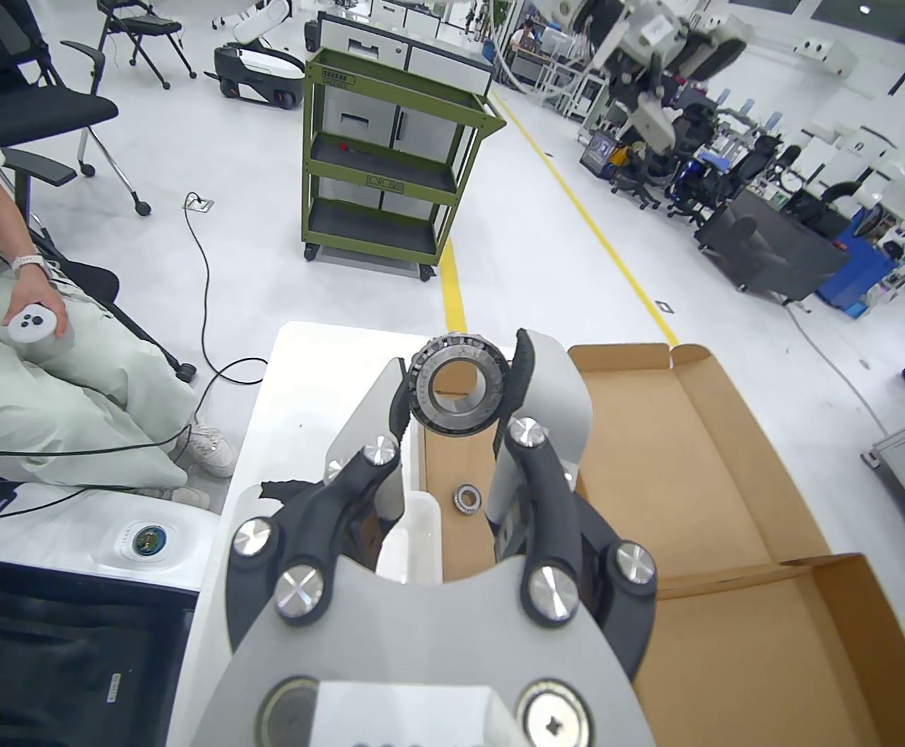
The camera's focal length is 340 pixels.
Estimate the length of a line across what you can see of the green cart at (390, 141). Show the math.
True span ≈ 74.4 cm
Endpoints: (357, 251), (412, 73)
Span in the image = √((412 - 357)² + (251 - 73)²) = 186 px
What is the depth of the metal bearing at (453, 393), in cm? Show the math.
True span ≈ 3.6 cm
Endpoints: (445, 434), (466, 334)
Span in the image = √((466 - 445)² + (434 - 334)²) = 102 px
Distance = focal length · true span / span in the image = 340 · 3.6 / 102 = 12.0 cm
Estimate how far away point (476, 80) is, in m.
1.377
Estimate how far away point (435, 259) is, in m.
1.622
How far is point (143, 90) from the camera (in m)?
2.252
